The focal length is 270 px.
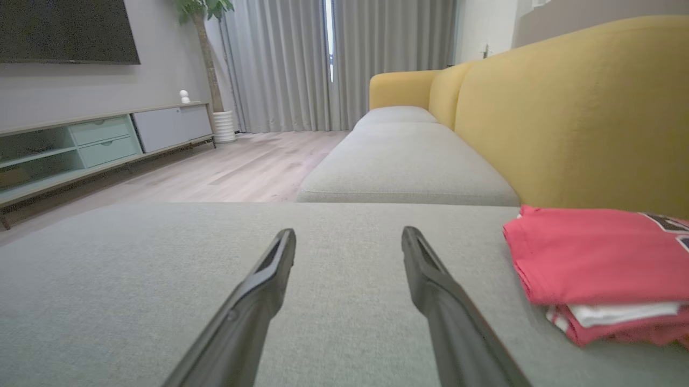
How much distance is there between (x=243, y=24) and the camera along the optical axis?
10.910 ft

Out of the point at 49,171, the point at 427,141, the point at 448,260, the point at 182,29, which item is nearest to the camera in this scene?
the point at 448,260

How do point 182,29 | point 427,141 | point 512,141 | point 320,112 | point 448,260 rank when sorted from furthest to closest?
point 320,112
point 182,29
point 427,141
point 512,141
point 448,260

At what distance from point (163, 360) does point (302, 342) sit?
4.40 inches

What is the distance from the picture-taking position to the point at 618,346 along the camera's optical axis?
0.194 meters

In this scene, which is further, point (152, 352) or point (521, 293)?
point (521, 293)

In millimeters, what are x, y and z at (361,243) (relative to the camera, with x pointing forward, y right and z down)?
(333, 21, 37)

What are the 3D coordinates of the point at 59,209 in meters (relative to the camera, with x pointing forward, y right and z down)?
(1.542, -1.745, -0.028)

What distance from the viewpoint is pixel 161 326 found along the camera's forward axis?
23.5cm

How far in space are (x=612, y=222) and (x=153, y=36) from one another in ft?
11.569

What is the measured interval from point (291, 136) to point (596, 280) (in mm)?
3483

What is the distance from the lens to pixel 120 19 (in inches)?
80.73

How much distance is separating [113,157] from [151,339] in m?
2.303

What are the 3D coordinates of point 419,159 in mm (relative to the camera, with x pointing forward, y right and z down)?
(747, 211, -156)

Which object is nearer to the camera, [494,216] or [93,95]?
[494,216]

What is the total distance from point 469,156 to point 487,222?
1.613 feet

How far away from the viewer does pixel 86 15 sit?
5.891 feet

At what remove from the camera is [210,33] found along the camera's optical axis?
323.0cm

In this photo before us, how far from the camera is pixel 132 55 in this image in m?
2.183

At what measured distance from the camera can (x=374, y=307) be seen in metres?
0.240

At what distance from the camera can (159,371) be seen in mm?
199

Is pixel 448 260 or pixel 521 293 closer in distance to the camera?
pixel 521 293

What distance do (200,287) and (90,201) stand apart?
1996 mm
